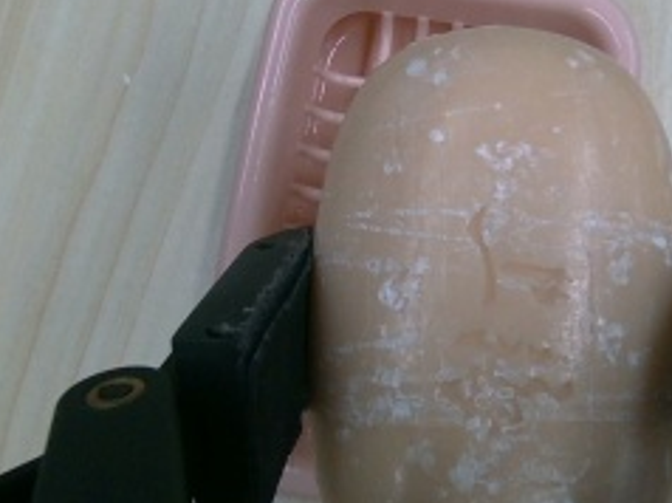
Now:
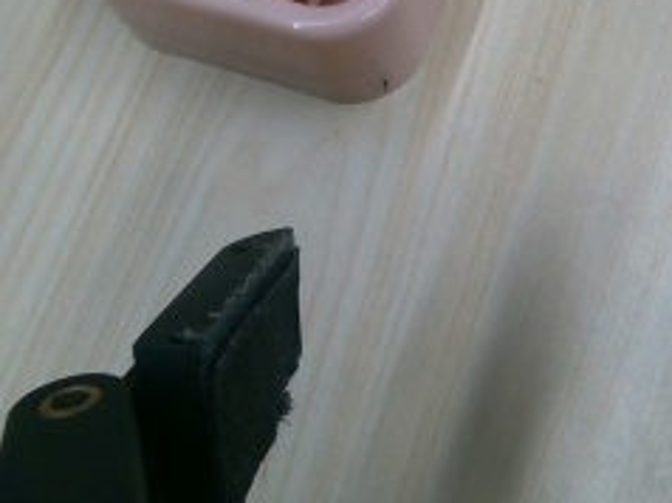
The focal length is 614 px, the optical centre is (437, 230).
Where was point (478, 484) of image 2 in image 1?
out of view
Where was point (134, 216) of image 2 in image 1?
out of view
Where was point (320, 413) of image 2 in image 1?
out of view
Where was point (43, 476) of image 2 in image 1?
on the gripper
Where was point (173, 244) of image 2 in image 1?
out of view
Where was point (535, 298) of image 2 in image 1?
out of view
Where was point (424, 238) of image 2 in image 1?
out of view
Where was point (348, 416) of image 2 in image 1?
out of view
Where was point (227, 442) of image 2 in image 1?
on the gripper
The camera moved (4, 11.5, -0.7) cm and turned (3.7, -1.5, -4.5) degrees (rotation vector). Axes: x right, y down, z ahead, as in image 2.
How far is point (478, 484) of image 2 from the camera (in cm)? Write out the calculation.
In image 1: out of view, so can't triangulate
Depth ~ 14.3 cm
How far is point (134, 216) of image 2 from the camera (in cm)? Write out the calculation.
In image 1: out of view, so can't triangulate
Depth ~ 15.6 cm
